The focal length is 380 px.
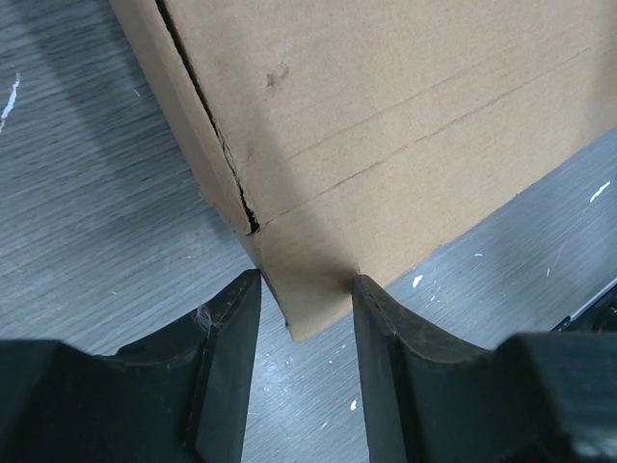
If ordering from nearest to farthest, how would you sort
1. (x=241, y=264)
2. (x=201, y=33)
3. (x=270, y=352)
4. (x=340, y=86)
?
(x=201, y=33) → (x=340, y=86) → (x=241, y=264) → (x=270, y=352)

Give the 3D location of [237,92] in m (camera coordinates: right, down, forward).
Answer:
(-0.020, -0.039, 0.103)

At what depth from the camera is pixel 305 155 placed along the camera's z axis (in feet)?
0.394

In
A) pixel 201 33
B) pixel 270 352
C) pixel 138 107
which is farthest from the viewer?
pixel 270 352

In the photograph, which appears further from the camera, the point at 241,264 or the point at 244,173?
the point at 241,264

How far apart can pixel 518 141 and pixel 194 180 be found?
0.147 m

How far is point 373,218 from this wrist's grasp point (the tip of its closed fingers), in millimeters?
36

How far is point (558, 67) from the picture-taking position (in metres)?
0.167

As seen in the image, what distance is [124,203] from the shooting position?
0.154 metres

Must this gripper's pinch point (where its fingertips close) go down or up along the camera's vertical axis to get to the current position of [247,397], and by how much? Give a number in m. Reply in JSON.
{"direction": "down", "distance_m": 0.036}

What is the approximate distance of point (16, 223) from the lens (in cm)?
13.8

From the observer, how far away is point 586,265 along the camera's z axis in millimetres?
404

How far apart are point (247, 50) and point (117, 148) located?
75 millimetres

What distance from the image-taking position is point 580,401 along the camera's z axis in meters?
0.031

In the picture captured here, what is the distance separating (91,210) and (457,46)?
0.500 ft

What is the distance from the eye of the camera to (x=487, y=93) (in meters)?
0.150

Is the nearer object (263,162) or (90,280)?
(263,162)

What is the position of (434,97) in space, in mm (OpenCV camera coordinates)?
(46, -49, 137)

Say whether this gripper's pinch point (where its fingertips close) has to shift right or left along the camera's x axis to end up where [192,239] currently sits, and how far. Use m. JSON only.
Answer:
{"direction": "left", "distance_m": 0.052}

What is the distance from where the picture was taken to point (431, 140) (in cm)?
14.3

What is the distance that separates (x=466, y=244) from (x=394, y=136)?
0.175 meters

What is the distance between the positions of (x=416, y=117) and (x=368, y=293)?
2.64 inches

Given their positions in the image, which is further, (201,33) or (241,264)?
(241,264)

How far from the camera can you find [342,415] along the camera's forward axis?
0.917 feet

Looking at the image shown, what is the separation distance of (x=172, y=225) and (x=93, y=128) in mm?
49

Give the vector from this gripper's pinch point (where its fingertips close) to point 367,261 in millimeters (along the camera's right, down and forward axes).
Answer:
(26, -6, 0)

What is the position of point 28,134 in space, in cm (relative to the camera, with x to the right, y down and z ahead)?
(-9.9, -3.5, 13.1)
